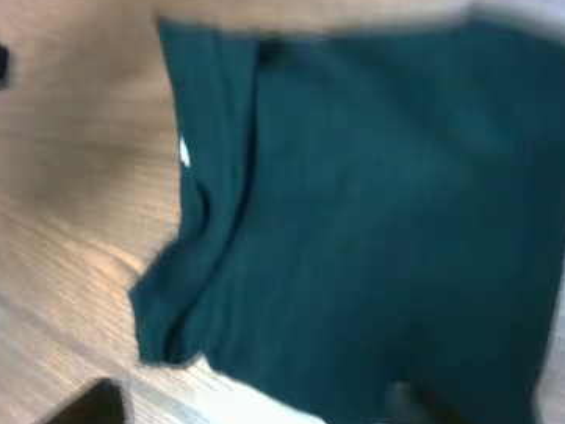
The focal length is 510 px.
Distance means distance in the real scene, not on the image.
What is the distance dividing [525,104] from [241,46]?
158 millimetres

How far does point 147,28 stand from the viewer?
33.5 centimetres

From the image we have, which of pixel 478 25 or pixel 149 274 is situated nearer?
pixel 478 25

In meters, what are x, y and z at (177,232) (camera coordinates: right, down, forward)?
(-0.067, 0.013, 0.320)

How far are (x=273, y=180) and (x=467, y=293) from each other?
121 millimetres

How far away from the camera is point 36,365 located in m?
0.356

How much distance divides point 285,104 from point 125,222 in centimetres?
13.4

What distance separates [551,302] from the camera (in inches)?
9.76

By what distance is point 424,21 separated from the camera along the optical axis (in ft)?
0.900

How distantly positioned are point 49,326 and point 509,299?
0.979 ft

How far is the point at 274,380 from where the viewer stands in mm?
292

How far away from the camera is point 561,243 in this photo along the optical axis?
248mm

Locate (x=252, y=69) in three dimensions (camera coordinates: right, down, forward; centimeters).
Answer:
(-1.8, -8.3, 29.8)

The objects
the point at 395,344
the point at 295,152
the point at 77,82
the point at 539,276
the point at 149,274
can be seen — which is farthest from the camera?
the point at 77,82

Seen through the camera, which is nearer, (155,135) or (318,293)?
(318,293)

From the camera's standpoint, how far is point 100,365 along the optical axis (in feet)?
1.107

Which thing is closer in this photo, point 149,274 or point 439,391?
point 439,391

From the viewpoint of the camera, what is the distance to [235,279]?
0.303 metres

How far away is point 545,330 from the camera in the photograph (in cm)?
24.9

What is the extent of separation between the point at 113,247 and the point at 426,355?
0.682ft

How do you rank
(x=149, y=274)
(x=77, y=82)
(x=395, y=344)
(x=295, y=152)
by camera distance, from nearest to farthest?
(x=395, y=344)
(x=295, y=152)
(x=149, y=274)
(x=77, y=82)

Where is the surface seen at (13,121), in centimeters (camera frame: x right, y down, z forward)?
(-20.4, -6.9, 37.3)

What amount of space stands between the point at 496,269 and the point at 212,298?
0.524 feet
